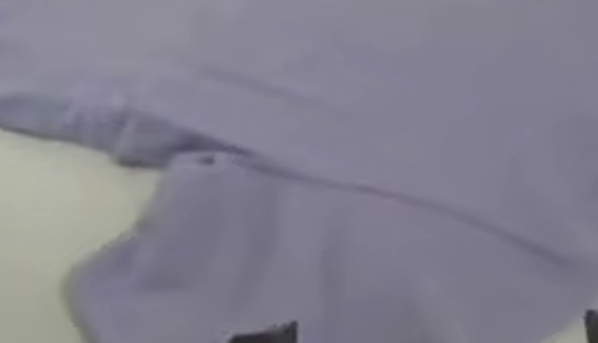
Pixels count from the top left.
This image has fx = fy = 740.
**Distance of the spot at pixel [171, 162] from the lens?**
Roughly 15.7 inches

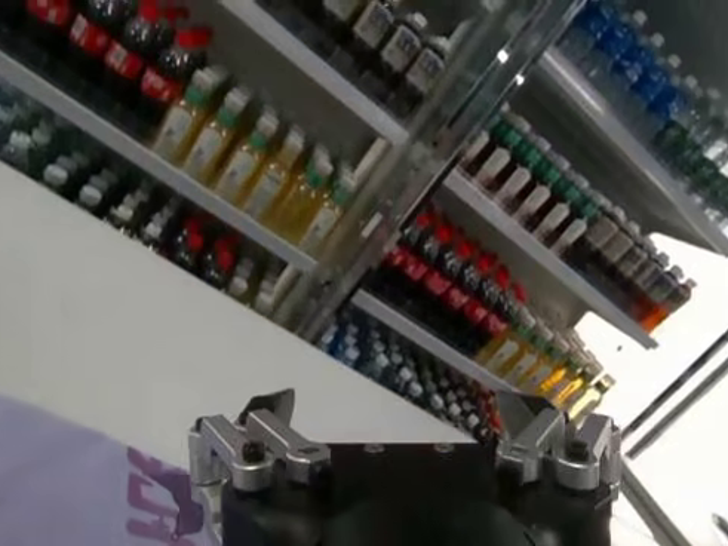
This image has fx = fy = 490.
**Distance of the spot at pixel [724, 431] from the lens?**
Roughly 95.3 inches

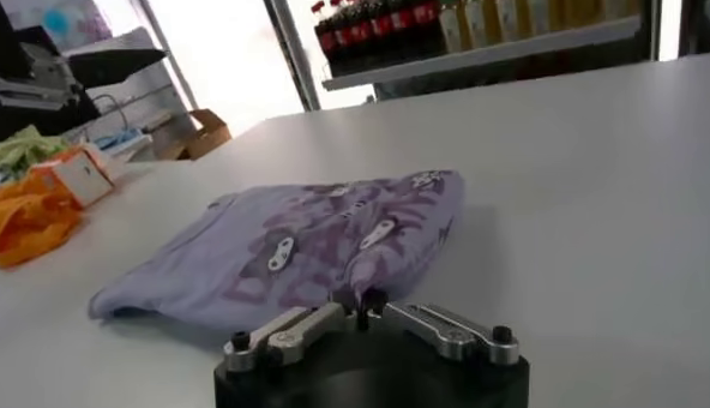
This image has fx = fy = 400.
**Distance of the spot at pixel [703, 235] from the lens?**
Roughly 8.7 inches

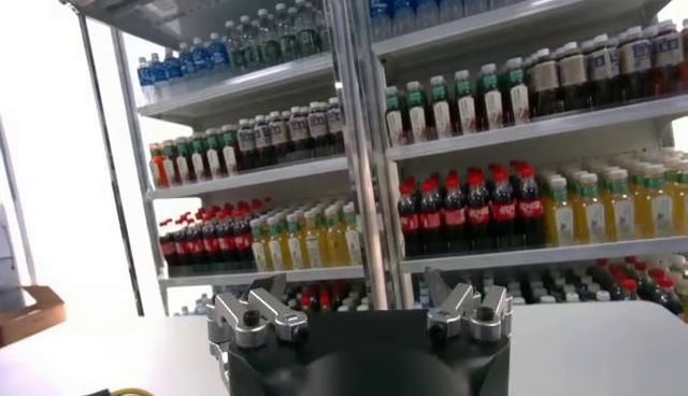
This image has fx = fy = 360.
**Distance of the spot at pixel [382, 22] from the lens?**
Roughly 43.4 inches

